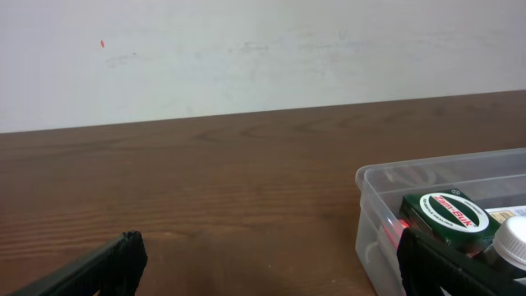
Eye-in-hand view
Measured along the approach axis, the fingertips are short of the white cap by 0.05 meters.
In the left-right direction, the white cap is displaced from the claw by 0.15 meters right.
